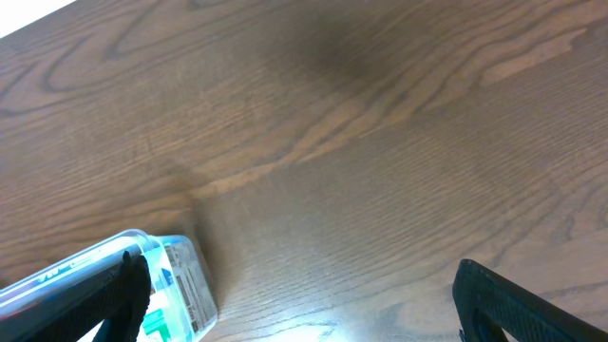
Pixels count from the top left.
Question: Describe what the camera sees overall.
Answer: The view shows a dark brown wooden surface with visible grain, mostly bare. At the lower left is a partly visible clear, shiny object with light blue and green colouring, cut off by the photo's edge. Dark gripper fingers show at the bottom left and bottom right.

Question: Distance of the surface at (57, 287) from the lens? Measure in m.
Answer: 0.269 m.

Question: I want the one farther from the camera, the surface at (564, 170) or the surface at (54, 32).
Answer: The surface at (54, 32).

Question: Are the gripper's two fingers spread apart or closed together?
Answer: Spread apart

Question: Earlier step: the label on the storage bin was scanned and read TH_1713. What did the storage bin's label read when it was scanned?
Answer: TH_1713

